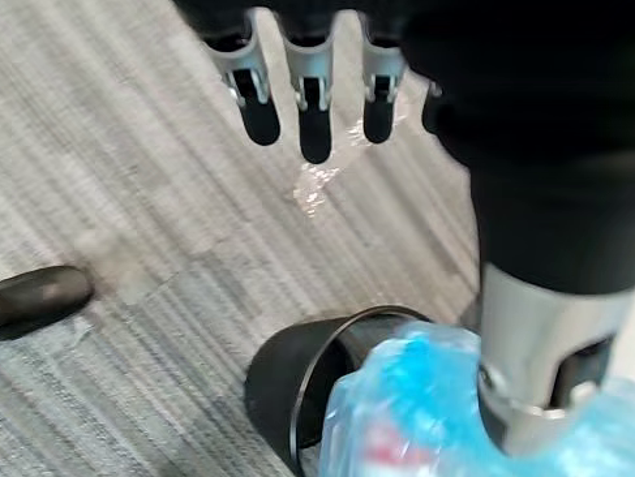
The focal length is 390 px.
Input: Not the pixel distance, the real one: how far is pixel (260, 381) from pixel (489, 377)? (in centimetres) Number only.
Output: 48.2
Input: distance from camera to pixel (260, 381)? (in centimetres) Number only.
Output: 52.1
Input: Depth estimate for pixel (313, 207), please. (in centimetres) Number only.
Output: 66.2
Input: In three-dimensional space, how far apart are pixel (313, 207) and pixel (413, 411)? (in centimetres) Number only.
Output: 45.3
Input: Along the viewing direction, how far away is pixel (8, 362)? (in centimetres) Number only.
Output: 47.8
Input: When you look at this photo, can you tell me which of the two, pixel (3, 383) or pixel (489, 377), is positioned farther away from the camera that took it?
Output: pixel (3, 383)
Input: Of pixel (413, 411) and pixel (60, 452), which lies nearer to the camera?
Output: pixel (413, 411)
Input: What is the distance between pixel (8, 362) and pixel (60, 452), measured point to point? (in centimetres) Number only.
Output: 11.7
